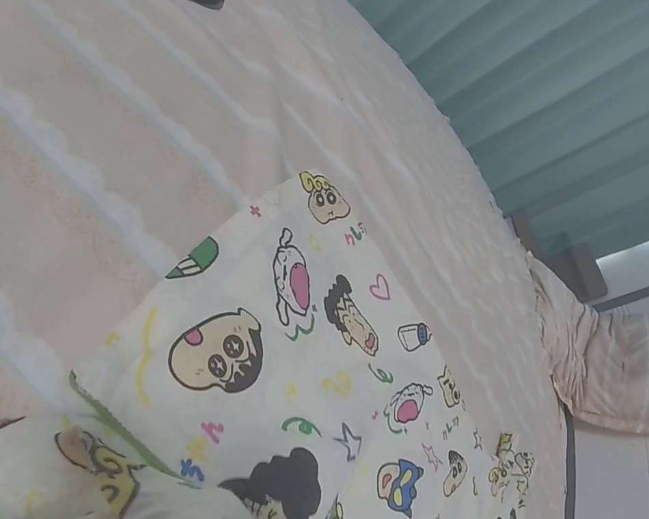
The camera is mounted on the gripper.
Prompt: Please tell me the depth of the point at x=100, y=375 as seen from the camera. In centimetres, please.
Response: Close to 10.9 centimetres.

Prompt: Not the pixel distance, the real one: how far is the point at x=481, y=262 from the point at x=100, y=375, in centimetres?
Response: The distance is about 64.5 centimetres.

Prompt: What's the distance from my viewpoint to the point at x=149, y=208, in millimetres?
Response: The point at x=149, y=208 sits about 165 millimetres away.

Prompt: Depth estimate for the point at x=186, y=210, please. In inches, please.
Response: 7.2 inches or so.

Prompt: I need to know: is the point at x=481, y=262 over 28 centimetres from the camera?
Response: yes

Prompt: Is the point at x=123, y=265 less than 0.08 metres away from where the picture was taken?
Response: no

